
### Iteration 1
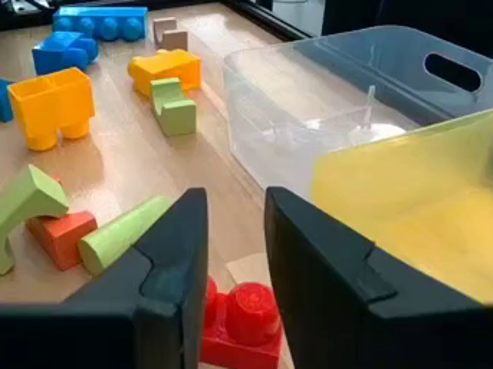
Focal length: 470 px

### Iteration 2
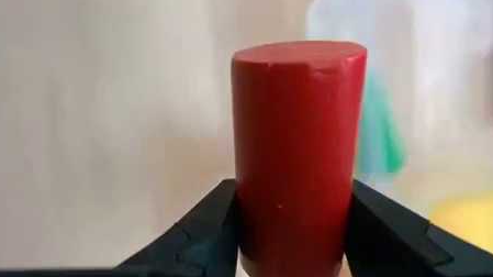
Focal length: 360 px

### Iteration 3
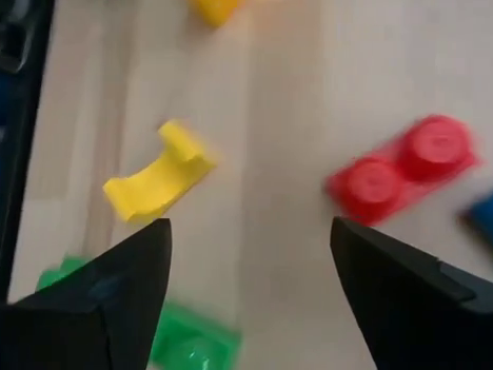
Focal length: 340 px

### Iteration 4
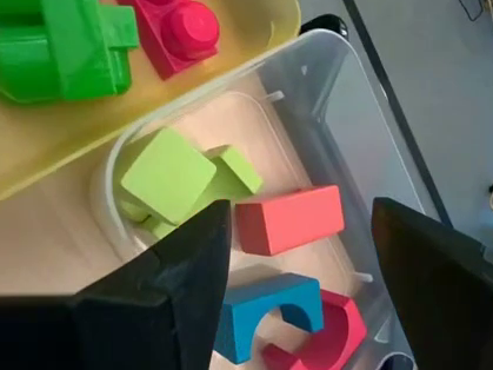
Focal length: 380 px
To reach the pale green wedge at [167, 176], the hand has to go left.
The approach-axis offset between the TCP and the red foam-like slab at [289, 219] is 3.6 inches.
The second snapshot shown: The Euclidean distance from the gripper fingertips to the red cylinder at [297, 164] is 1.3 inches.
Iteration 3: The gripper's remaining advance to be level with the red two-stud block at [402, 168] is 1.9 inches.
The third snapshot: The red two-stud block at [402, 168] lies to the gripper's right.
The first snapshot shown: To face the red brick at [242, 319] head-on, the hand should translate 0.6 inches right and 4.1 inches down.
